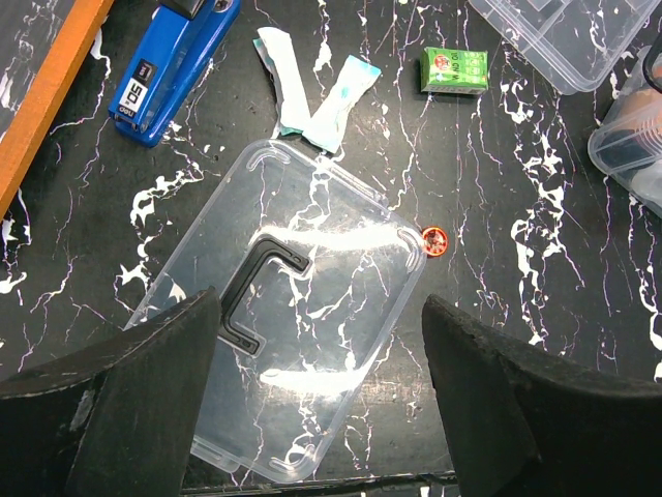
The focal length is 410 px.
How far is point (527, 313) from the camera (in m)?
0.359
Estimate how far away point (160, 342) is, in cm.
9.8
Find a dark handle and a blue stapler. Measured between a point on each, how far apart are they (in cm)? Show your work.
Dark handle: at (267, 247), depth ≈ 29.6 cm
Blue stapler: at (187, 30), depth ≈ 27.8 cm
Difference across the image ≈ 15.9 cm
Depth difference = 29.6 - 27.8 = 1.8 cm
Straight-line distance = √(difference across the image² + depth difference²) = √(15.9² + 1.8²) = 16.0 cm
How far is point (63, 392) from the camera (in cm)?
6.2
